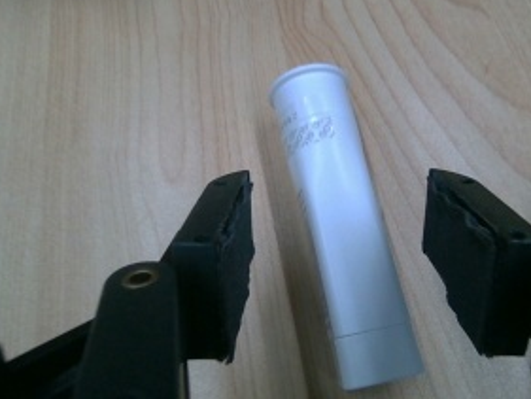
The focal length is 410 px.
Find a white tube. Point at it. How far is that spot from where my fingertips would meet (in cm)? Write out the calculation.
Where the fingertips would meet: at (336, 196), depth ≈ 11.2 cm
White tube: at (342, 237), depth ≈ 10.7 cm
Ahead = object depth − fingertip depth = 10.7 − 11.2 = -0.5 cm
Right of the fingertips ≈ 0.1 cm
Down from the fingertips ≈ 1.0 cm
Total distance = √(ahead² + right² + down²) = √((-0.5)² + 0.1² + 1.0²) = 1.1 cm
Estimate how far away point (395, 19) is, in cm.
16.7
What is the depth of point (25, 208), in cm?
13.2
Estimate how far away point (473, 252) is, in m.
0.074
